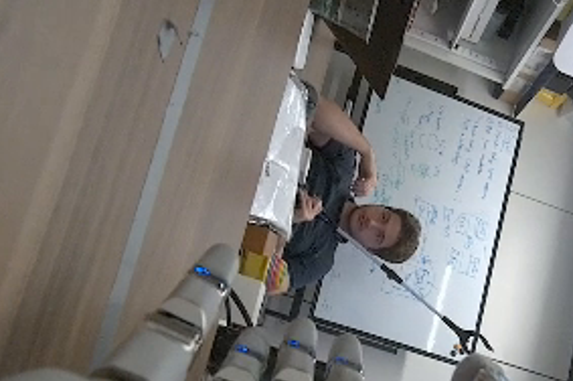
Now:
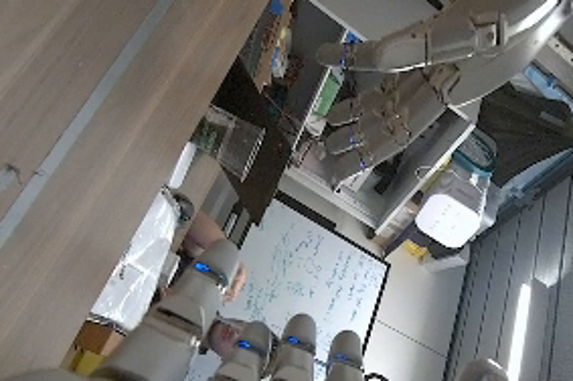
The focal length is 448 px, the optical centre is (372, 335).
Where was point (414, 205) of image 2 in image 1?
[549, 42]
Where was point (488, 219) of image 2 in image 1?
out of view
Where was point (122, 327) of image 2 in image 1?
[276, 225]
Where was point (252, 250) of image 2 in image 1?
[372, 136]
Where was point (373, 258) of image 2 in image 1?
[503, 119]
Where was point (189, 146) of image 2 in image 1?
[308, 15]
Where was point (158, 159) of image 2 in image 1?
[288, 22]
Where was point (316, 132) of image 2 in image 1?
out of view
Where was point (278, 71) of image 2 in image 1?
out of view
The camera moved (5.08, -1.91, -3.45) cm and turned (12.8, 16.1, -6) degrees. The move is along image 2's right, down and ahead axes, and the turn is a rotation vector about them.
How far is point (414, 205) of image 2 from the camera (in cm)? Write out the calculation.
Match in image 1: (549, 42)
Lens distortion: small, but non-square pixels can throw off triangulation
Depth by eye: about 246.7 cm
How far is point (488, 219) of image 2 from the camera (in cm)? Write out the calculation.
Match in image 1: out of view, so can't triangulate
Depth by eye: about 243.9 cm
